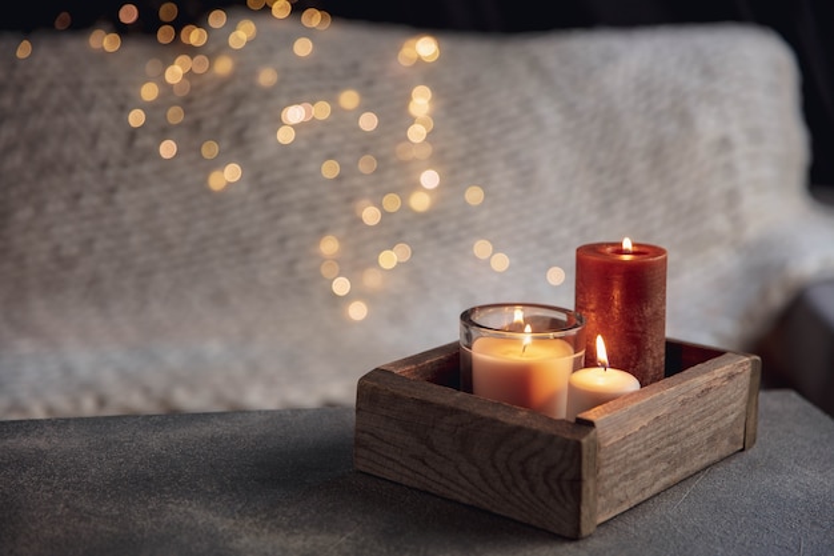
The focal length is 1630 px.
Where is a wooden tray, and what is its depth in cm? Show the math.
Position in the image: (549, 448)
Endpoints: (357, 444), (753, 428)
Span in the image = √((753 − 357)² + (444 − 428)²) = 396 px
Actual span ≈ 27.9 cm
Depth = focal length × actual span ÷ span in the image = 1630 × 27.9 ÷ 396 = 114.8 cm
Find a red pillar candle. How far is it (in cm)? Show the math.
Position in the image: (625, 304)
Endpoints: (609, 243), (645, 386)
Span in the image = √((645 − 609)² + (386 − 243)²) = 147 px
Actual span ≈ 11.1 cm
Depth = focal length × actual span ÷ span in the image = 1630 × 11.1 ÷ 147 = 123.1 cm
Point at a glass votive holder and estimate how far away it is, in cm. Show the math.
Position in the image: (521, 354)
Endpoints: (460, 343), (582, 364)
Span in the image = √((582 − 460)² + (364 − 343)²) = 124 px
Actual span ≈ 9.1 cm
Depth = focal length × actual span ÷ span in the image = 1630 × 9.1 ÷ 124 = 119.6 cm
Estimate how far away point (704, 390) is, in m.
1.20
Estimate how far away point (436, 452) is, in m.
1.15
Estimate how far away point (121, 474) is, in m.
1.20
